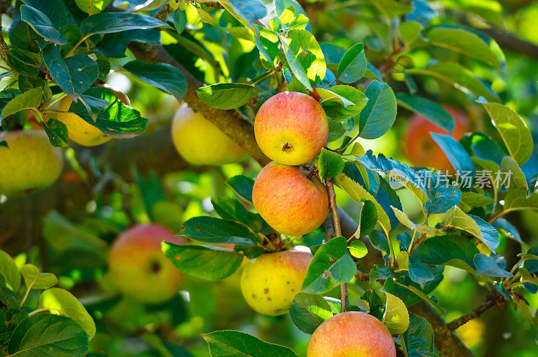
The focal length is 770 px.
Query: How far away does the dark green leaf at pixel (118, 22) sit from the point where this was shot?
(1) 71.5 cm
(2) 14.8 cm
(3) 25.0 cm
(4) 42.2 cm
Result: 1
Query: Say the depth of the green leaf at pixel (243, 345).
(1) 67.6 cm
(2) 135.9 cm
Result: 1
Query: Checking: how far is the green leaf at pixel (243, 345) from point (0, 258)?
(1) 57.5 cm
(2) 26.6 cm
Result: 2
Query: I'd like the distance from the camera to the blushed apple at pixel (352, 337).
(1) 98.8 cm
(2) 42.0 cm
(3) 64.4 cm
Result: 3
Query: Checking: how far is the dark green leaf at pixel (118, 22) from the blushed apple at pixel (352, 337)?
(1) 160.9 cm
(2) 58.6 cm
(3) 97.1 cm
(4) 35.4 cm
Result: 4
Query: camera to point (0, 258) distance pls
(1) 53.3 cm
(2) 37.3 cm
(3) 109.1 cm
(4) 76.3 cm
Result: 4
